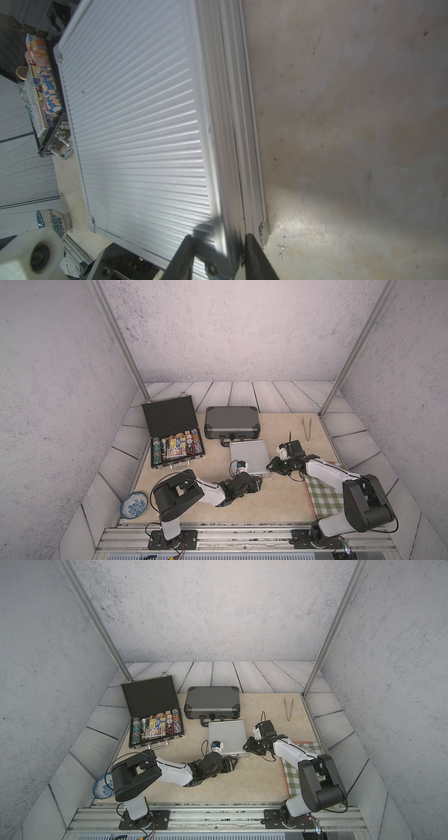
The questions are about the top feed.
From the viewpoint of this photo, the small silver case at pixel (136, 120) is 0.103 m away.
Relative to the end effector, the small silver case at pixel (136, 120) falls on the left.
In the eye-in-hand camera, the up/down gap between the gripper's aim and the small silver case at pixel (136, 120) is 0.055 m up.
